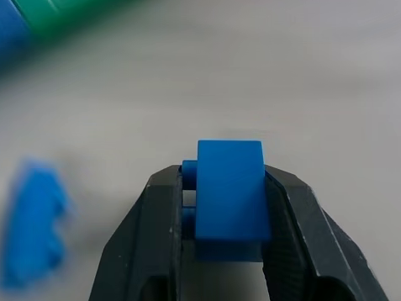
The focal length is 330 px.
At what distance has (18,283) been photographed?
3.54 inches

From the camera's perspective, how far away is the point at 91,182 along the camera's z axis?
0.373 ft

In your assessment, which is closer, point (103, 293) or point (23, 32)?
point (103, 293)

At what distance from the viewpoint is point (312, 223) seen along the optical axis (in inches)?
2.59

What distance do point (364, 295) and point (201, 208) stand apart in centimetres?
3.9

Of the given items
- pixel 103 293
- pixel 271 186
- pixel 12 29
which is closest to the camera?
pixel 103 293

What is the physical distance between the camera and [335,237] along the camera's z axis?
0.06 metres

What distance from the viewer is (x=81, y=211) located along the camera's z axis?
0.11 m

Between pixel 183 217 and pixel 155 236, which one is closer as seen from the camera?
pixel 155 236

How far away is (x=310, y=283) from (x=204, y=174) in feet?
0.12

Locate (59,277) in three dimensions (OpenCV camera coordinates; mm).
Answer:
(-41, 37, 95)

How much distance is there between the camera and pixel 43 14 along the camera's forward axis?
0.13 metres

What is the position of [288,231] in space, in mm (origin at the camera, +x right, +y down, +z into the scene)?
(17, 16, 66)

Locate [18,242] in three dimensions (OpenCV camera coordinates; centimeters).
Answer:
(-4.8, 2.5, 8.6)

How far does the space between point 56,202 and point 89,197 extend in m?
0.01

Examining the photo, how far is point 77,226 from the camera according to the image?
0.341 ft

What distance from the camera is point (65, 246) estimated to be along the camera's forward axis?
3.94 inches

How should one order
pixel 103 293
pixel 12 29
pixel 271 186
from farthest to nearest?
pixel 12 29 → pixel 271 186 → pixel 103 293

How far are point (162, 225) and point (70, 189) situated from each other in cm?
5.9

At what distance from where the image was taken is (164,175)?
0.269 feet

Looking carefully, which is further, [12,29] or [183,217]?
[12,29]
